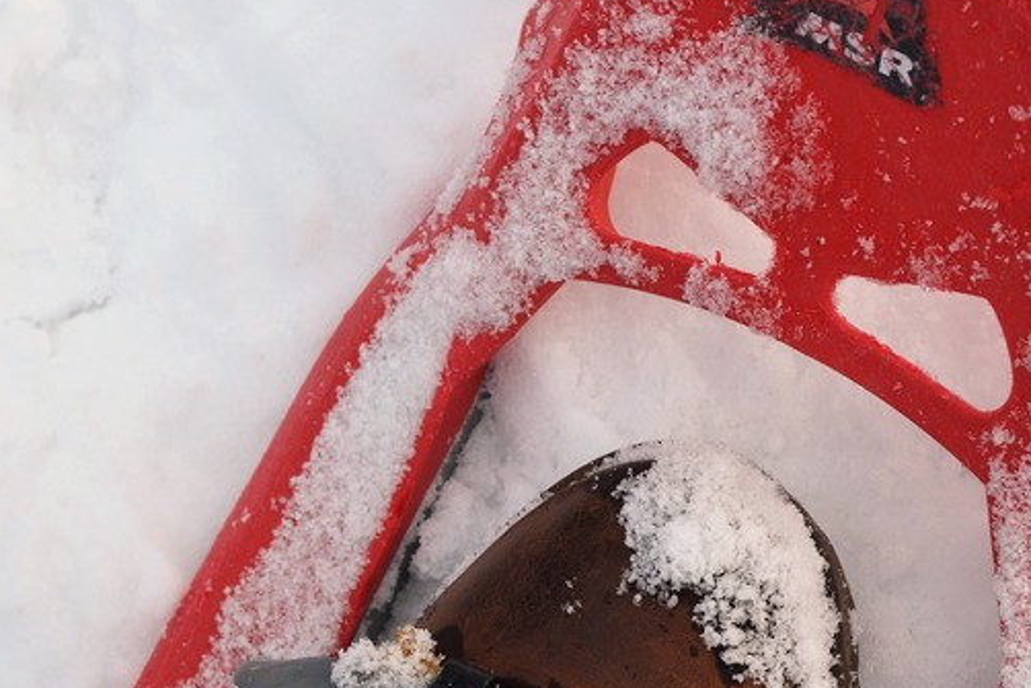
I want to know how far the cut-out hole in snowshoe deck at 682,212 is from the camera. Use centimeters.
60 cm
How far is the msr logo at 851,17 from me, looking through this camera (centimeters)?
52 cm
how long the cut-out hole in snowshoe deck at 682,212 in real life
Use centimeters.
5 cm
